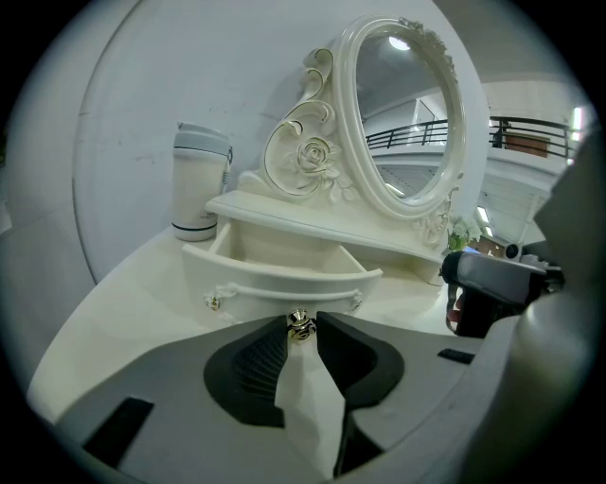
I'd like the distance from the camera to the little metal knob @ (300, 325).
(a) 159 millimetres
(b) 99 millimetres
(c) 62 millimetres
(b) 99 millimetres

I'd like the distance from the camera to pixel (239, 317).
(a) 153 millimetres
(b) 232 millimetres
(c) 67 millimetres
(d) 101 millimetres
(d) 101 millimetres

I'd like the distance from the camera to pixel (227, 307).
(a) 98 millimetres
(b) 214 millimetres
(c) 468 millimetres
(a) 98 millimetres

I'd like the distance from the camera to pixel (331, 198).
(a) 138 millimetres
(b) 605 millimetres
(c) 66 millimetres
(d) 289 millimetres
(d) 289 millimetres

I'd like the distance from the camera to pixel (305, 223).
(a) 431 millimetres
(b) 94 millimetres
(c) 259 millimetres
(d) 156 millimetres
(d) 156 millimetres

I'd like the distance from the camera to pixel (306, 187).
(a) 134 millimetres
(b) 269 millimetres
(b) 269 millimetres

